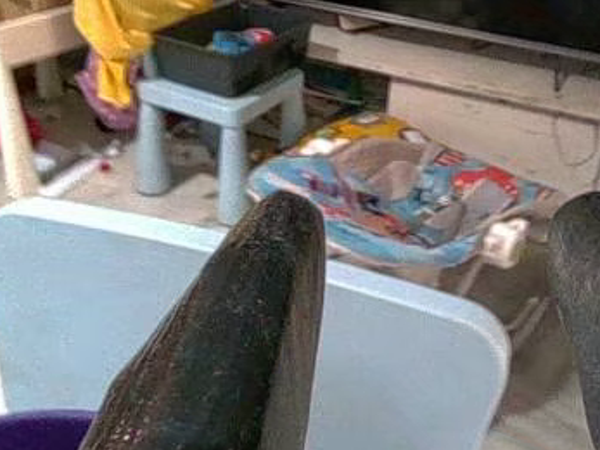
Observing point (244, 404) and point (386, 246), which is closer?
point (244, 404)

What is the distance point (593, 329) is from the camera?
0.267ft

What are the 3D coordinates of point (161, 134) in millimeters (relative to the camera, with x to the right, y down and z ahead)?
(-313, -207, 1618)

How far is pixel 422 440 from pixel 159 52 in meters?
1.24

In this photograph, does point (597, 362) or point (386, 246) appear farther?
point (386, 246)

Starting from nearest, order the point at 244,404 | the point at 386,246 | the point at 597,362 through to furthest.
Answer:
the point at 244,404 < the point at 597,362 < the point at 386,246

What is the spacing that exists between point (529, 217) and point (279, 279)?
1178mm

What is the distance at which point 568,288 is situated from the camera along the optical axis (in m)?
0.09

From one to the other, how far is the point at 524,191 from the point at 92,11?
3.062 feet

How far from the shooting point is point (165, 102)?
1542 mm

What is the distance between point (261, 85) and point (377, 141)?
319mm

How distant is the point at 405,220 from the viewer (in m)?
1.33

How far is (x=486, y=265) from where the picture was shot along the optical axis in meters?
1.48

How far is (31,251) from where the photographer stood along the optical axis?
496 mm

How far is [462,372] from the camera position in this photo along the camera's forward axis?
417 millimetres

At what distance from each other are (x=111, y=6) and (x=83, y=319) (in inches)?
42.50

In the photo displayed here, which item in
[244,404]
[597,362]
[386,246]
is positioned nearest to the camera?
[244,404]

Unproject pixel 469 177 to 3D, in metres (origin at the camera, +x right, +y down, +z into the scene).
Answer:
(0.341, -0.096, 1.392)

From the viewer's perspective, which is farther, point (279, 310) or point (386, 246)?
point (386, 246)

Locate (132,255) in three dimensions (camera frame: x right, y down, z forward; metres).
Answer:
(-0.107, 0.019, 0.467)

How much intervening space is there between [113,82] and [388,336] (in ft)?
4.05

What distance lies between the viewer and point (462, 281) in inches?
41.09

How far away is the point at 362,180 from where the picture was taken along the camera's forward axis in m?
1.29
